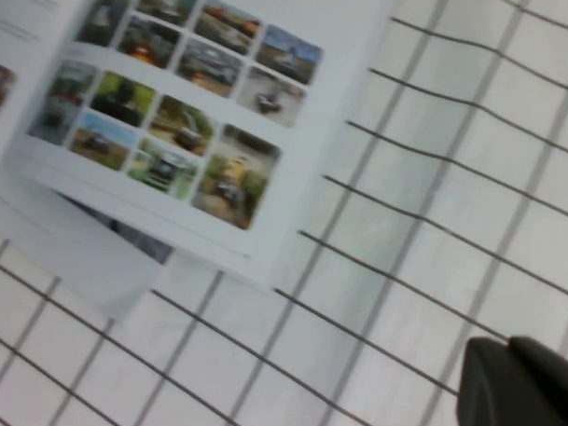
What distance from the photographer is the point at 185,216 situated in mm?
352

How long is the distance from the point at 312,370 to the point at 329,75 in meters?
0.19

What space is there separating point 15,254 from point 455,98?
306 mm

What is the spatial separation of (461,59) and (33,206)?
0.30m

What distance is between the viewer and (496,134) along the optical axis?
1.157ft

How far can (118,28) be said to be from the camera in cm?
37.7

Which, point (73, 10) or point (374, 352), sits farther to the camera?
point (73, 10)

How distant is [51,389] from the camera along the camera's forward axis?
351 millimetres

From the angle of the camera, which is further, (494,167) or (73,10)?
(73,10)

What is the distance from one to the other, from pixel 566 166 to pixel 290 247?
0.17 m

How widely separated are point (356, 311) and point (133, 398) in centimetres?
14.5

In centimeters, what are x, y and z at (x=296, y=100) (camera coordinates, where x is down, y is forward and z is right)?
(-7.5, 37.7, 0.8)

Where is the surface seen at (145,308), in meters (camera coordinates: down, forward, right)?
(0.060, 0.356, -0.087)

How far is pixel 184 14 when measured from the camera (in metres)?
0.37

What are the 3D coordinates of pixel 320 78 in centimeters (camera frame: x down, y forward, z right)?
(-9.0, 38.4, 2.4)

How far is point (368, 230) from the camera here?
34.9 cm

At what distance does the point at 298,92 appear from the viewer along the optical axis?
1.240ft

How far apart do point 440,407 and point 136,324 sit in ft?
0.62

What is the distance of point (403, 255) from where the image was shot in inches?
13.38

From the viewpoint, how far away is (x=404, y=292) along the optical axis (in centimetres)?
33.3
